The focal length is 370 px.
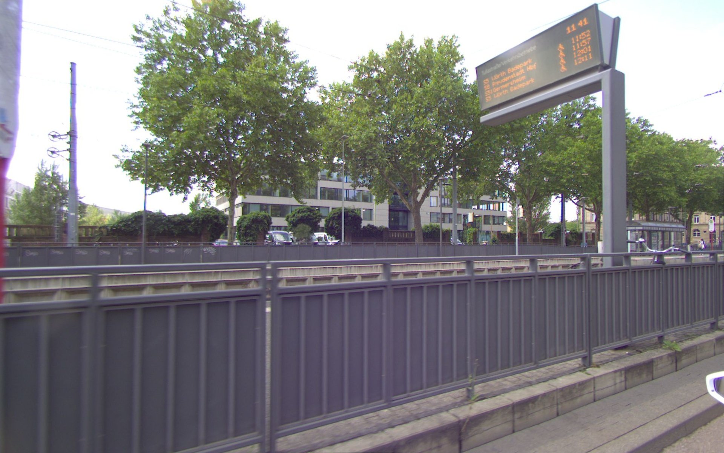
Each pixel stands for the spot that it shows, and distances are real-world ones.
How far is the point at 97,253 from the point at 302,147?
45.6 ft

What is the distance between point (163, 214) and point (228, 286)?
22.8 meters

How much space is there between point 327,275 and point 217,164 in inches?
647

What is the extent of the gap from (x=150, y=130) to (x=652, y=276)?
23193 millimetres

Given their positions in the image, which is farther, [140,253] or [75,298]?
[140,253]

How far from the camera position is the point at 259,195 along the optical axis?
68967 mm

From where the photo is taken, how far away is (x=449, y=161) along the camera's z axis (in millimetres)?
33696

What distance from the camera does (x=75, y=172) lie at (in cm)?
2088

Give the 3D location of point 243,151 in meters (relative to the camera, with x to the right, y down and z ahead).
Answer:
(-8.08, -4.95, 24.75)

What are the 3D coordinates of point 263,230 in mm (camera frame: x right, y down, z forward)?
(-9752, 113, 35840)

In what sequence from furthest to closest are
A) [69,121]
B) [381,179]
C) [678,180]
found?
[678,180], [381,179], [69,121]

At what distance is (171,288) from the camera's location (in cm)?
1114

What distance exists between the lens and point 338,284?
12989 mm

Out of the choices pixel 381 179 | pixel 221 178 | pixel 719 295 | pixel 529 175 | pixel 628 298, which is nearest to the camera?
pixel 628 298

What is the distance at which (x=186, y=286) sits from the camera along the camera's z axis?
37.0ft

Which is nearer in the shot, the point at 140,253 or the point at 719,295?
the point at 719,295

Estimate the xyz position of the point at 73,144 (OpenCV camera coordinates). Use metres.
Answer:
(-16.33, -4.53, 20.79)

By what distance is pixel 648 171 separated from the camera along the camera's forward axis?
41.3 m

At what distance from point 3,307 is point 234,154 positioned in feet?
72.4

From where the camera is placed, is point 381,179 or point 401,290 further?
point 381,179

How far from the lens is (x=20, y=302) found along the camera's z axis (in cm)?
881

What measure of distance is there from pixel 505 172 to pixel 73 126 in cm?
3542

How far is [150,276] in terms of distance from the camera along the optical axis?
1092cm
